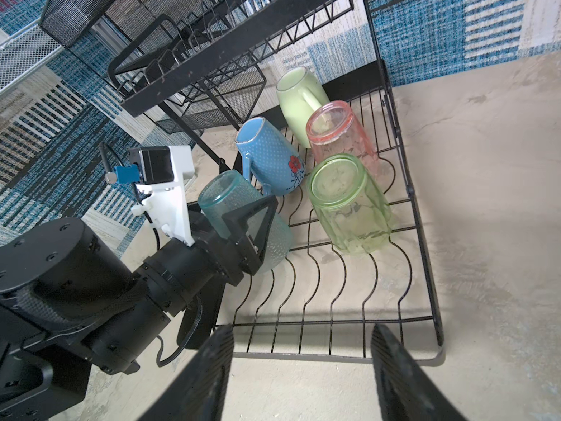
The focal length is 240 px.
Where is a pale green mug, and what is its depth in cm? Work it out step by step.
Pixel: (296, 98)
Endpoints: (284, 117), (327, 95)
Size in the image = √((327 − 284)² + (117 − 95)²) = 48 px
Actual size ≈ 7.6 cm
Depth = focal length × actual size ÷ size in the image = 240 × 7.6 ÷ 48 = 38.0 cm
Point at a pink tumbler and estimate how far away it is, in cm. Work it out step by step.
Pixel: (337, 136)
Endpoints: (315, 160), (366, 134)
Size in the image = √((366 − 315)² + (160 − 134)²) = 57 px
Actual size ≈ 7.2 cm
Depth = focal length × actual size ÷ size in the image = 240 × 7.2 ÷ 57 = 30.3 cm
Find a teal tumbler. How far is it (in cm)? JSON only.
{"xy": [222, 194], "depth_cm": 26.3}
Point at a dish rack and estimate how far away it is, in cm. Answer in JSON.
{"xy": [314, 356], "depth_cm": 27.4}
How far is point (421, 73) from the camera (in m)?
0.452
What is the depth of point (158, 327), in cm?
21.7
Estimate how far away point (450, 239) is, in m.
0.273
